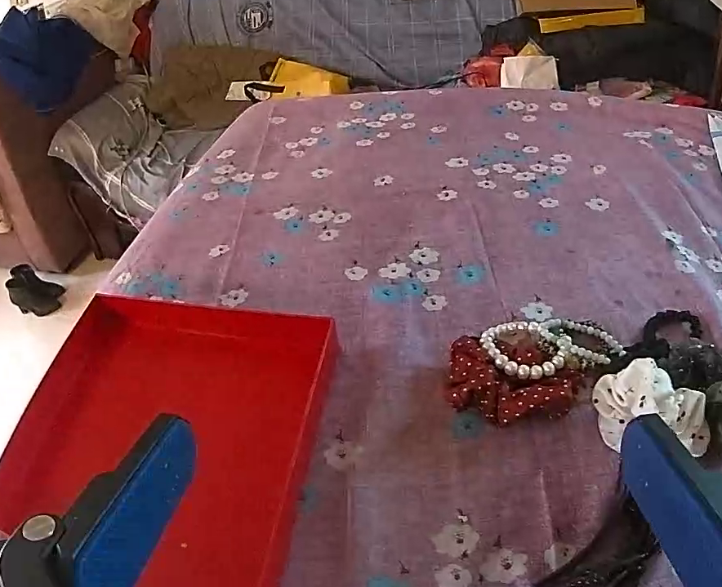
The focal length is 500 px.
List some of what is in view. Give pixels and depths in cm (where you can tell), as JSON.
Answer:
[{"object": "black hair clip", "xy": [602, 554], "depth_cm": 25.0}, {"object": "red dotted scrunchie", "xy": [507, 389], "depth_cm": 33.0}, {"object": "pearl bracelet", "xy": [523, 351]}, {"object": "empty red tray", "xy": [247, 455], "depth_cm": 33.7}, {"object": "dark scrunchie", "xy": [720, 380], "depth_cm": 26.0}, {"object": "cluttered sofa", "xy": [332, 29], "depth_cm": 157.5}]

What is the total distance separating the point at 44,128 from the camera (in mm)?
1514

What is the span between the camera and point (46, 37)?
136.1cm

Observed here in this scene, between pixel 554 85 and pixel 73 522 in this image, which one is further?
pixel 554 85

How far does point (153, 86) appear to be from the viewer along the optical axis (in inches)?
67.99

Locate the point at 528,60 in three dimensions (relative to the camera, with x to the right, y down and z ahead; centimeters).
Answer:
(41.4, -59.2, 112.3)

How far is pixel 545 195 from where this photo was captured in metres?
0.515

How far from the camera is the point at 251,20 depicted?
1.640 meters

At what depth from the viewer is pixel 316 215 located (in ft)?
1.783

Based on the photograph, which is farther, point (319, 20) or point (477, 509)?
point (319, 20)

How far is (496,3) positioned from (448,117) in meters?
1.045

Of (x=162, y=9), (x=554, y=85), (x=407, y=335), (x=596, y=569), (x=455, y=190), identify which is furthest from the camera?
(x=162, y=9)

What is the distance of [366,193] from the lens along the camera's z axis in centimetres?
55.9

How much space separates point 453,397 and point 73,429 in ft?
1.004

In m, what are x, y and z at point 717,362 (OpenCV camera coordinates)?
(0.235, 0.050, 0.272)

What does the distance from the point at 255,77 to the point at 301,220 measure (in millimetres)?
1306

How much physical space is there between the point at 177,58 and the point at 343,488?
189.4 centimetres

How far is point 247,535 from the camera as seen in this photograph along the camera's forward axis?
29.4 cm
